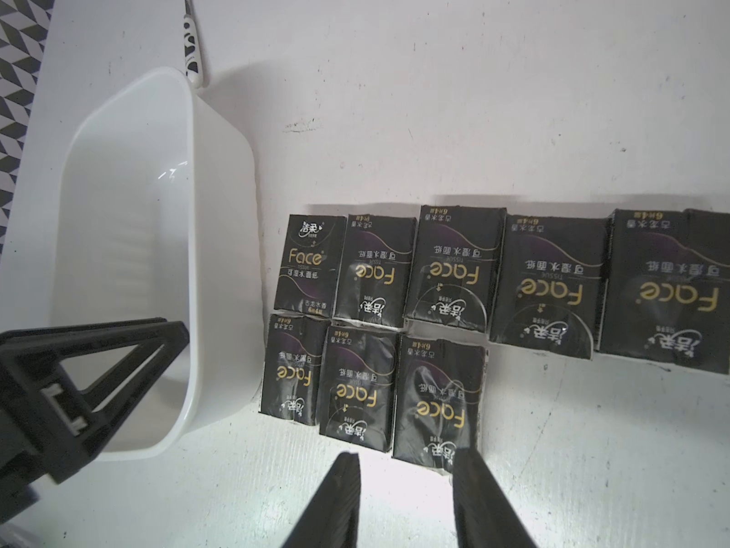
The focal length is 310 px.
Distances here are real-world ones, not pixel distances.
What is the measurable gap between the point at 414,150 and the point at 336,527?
189mm

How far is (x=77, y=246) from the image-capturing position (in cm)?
27.5

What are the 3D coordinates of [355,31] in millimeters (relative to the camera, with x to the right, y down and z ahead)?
(-6, -167, 232)

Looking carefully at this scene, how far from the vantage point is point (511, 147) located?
0.576 feet

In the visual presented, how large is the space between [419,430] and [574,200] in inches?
5.50

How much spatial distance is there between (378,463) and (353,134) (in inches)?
8.09

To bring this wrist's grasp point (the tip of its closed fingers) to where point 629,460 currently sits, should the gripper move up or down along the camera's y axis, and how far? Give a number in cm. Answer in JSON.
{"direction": "down", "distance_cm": 2.8}

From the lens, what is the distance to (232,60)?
0.284 meters

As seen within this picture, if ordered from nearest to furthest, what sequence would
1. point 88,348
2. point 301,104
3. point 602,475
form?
point 602,475 < point 88,348 < point 301,104

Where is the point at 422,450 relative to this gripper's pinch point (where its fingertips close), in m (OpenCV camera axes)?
(0.020, 0.032, 0.063)

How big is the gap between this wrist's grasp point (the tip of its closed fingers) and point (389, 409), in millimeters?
77

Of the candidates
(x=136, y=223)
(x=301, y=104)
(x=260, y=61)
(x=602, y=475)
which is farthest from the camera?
(x=136, y=223)

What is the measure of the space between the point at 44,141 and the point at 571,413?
639 mm

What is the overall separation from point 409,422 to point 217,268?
0.467ft

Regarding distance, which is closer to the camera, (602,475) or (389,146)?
(602,475)

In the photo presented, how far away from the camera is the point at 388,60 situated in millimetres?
217

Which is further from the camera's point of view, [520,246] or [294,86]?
[294,86]

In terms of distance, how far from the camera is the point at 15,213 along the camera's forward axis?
0.441 meters

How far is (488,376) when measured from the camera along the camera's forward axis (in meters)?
0.166

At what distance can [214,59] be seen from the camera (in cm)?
29.6

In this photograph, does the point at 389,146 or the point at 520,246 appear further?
the point at 389,146

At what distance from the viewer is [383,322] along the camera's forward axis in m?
0.172

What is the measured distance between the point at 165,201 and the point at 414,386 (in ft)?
0.915

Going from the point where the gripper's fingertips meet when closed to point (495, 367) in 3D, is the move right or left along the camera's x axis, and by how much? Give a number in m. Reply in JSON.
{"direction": "right", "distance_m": 0.063}

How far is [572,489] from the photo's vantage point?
143 millimetres

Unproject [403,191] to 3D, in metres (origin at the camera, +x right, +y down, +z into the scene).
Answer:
(0.026, -0.050, 0.200)

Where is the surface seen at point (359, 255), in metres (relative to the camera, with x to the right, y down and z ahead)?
(-0.002, -0.010, 0.183)
